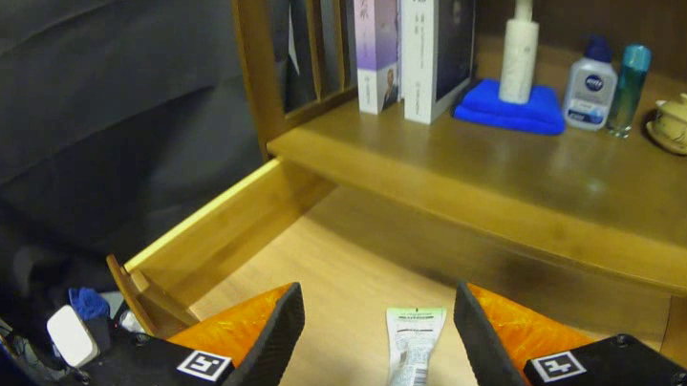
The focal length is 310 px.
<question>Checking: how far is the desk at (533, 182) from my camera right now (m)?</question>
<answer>Approximately 0.237 metres</answer>
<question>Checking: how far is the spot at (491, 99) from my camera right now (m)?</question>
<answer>Approximately 0.328 metres</answer>
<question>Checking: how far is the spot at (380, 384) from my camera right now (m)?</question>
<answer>Approximately 0.219 metres</answer>
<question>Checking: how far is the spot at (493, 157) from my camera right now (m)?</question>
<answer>Approximately 0.275 metres</answer>
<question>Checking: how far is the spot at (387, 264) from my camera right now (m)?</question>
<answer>Approximately 0.325 metres</answer>
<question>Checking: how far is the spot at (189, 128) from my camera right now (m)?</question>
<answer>Approximately 0.785 metres</answer>
